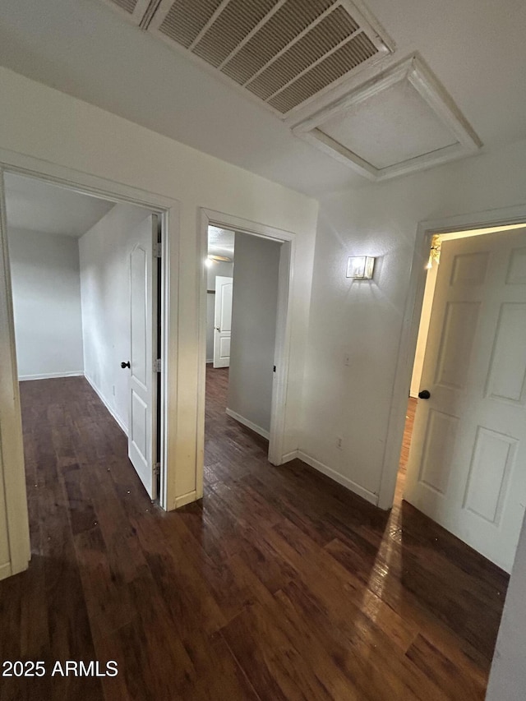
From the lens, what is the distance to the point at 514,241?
5.43 ft

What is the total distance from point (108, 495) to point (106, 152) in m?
2.28

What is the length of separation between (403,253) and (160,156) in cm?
168

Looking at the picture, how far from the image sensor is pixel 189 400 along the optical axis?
202cm

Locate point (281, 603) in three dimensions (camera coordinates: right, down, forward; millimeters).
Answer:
(95, 1296, 1455)

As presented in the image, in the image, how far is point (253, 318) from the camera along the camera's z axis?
11.1ft

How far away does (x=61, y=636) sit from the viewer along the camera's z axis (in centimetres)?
126

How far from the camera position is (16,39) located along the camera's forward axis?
1061 mm

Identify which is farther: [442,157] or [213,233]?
[213,233]

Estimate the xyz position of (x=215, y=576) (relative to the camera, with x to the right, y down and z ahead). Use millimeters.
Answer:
(-263, 1259, 1583)

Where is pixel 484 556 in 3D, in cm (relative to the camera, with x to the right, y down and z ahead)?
(141, 131, 181)

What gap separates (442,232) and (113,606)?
2835 mm

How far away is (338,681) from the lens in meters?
1.17

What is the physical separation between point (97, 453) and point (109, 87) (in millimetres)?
2772

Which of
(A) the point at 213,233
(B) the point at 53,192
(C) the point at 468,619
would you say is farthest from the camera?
(A) the point at 213,233

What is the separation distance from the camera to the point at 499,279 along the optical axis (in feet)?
5.65

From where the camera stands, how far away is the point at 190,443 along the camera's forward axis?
2.07 m

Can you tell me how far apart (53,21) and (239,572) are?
8.37 ft

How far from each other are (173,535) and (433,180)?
9.31 ft

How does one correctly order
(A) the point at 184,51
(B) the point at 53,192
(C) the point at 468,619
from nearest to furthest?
1. (A) the point at 184,51
2. (C) the point at 468,619
3. (B) the point at 53,192

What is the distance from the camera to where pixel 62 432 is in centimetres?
309

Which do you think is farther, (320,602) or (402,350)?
(402,350)
